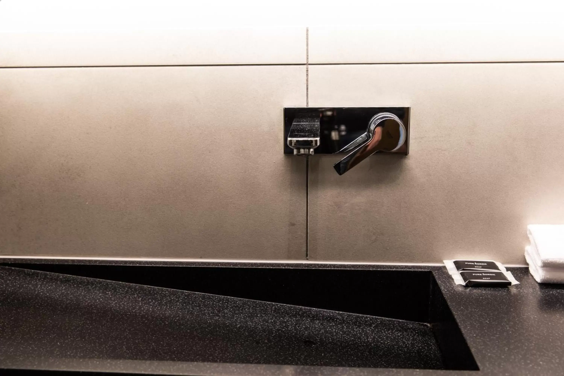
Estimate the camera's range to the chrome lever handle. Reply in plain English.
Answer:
Relative to the camera, the chrome lever handle sits at a depth of 95 cm.
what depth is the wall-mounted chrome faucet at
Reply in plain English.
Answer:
From where the picture was taken, the wall-mounted chrome faucet is about 101 cm away.
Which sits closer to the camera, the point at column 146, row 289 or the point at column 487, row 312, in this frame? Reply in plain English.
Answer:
Of the point at column 146, row 289 and the point at column 487, row 312, the lower depth value goes to the point at column 487, row 312.
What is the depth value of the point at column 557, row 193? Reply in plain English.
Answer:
From the viewpoint of this photo, the point at column 557, row 193 is 101 cm away.
